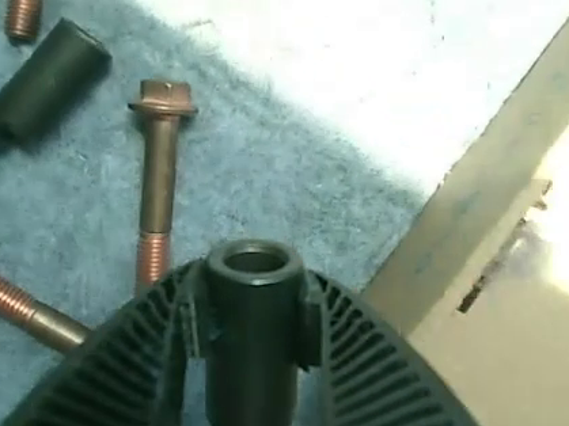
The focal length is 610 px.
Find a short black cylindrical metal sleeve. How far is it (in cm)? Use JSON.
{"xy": [250, 413], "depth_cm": 12.2}
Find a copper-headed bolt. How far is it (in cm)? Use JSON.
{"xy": [163, 103], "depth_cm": 17.5}
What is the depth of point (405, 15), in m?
0.194
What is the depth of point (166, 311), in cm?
11.1
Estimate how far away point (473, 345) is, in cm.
20.1
